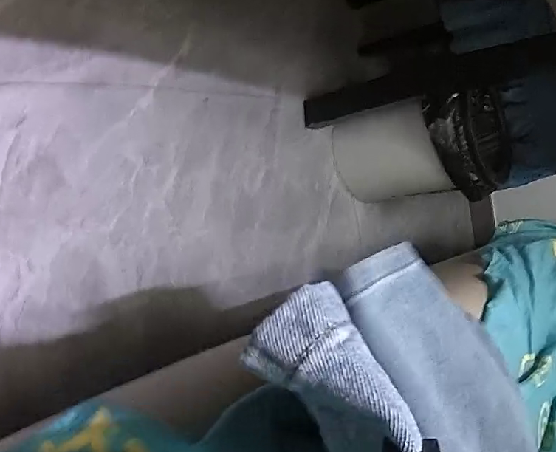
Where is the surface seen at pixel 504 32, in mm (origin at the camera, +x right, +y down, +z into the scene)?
(380, -361, 882)

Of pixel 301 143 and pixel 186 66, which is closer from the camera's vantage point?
pixel 186 66

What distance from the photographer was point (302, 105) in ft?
3.072

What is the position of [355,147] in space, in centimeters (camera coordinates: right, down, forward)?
(13.1, -13.8, 94.7)

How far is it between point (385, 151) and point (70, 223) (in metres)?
0.534

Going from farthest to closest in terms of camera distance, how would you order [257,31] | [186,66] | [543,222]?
1. [543,222]
2. [257,31]
3. [186,66]

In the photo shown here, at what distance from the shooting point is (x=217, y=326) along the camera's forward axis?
72.9cm

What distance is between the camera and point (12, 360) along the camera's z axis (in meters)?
0.506

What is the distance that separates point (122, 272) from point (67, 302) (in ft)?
0.266

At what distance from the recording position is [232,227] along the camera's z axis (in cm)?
78.0

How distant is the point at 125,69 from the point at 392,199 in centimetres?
64.3

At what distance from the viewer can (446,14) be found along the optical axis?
3.149 feet

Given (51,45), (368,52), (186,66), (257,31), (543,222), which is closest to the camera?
(51,45)

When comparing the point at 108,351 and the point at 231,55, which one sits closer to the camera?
the point at 108,351

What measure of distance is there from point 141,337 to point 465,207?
39.95 inches

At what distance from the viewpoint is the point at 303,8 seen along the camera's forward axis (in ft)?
3.183

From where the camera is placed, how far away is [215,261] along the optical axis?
2.445 ft

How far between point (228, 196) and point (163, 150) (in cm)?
12.6

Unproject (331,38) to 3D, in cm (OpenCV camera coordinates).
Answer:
(8.9, -36.7, 102.9)

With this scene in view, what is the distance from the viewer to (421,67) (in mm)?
781

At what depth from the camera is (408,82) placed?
0.801 metres

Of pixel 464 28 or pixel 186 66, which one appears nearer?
pixel 186 66

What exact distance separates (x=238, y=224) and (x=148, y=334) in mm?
218
